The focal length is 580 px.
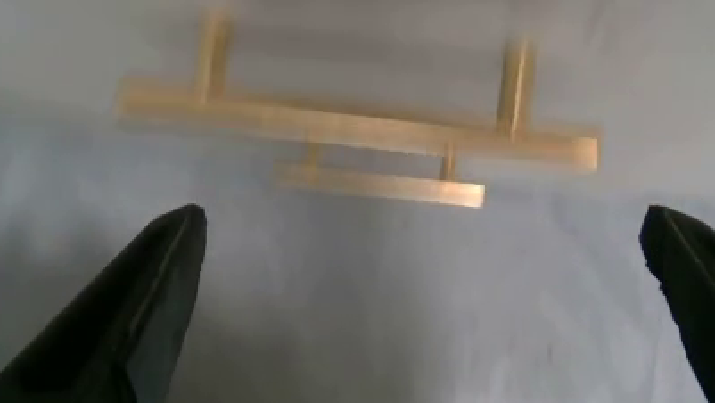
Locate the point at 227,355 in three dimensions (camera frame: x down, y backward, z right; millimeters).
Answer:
(160, -603, -134)

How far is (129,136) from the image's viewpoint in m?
0.630

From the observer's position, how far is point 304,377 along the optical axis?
0.597 m

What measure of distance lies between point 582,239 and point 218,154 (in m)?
0.388

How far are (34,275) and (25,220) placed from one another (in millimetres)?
59

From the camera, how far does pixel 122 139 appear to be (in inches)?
24.89

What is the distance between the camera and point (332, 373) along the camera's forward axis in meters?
0.594

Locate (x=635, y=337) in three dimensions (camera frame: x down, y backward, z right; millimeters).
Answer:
(143, -590, 292)

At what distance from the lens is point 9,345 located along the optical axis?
0.614 metres

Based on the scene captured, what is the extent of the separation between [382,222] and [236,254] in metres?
0.154

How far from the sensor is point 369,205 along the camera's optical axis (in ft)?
1.993

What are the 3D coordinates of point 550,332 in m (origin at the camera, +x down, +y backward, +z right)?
(0.137, -0.592, 0.201)

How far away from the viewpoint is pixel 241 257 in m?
0.607

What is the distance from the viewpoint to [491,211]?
0.599 meters

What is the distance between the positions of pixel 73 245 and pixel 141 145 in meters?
0.126

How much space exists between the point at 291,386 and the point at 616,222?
37.6cm

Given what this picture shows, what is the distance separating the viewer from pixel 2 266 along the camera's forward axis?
621mm

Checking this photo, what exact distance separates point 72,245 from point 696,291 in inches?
24.80
